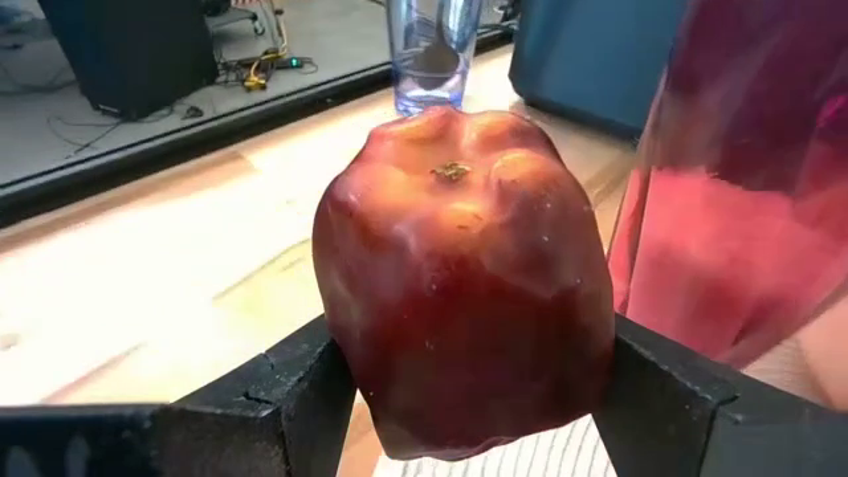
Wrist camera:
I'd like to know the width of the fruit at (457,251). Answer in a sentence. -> Side to side, the width of the fruit at (457,251) is about 4.8cm.
